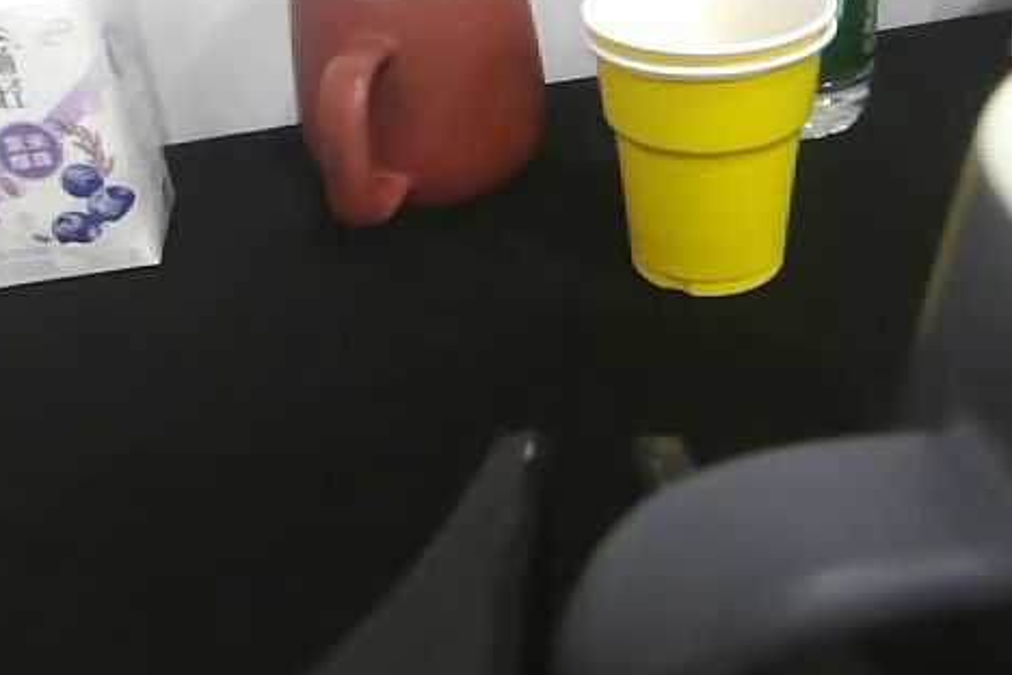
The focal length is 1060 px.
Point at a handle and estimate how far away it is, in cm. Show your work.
Position in the image: (362, 193)
Endpoints: (350, 45), (370, 224)
Size in pixels = √((370 - 350)² + (224 - 45)²) = 180 px
Real size ≈ 5.6 cm
Depth = focal length · real size / size in pixels = 1060 · 5.6 / 180 = 33.0 cm
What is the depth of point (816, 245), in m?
0.34
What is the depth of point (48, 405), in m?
0.29
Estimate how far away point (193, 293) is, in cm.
33.8
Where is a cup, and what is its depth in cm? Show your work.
Position in the image: (416, 42)
Endpoints: (297, 86), (536, 47)
Size in pixels = √((536 - 297)² + (86 - 47)²) = 242 px
Real size ≈ 8.4 cm
Depth = focal length · real size / size in pixels = 1060 · 8.4 / 242 = 36.8 cm
